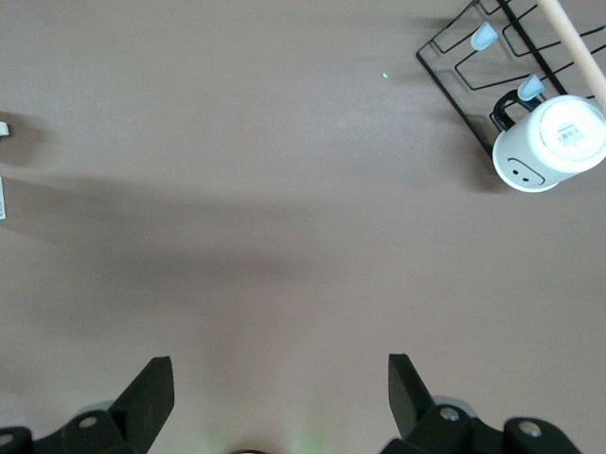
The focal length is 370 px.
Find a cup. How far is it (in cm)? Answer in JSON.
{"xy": [559, 142], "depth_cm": 38.3}
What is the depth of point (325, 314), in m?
0.609
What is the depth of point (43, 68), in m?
0.550
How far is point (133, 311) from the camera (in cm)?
62.5
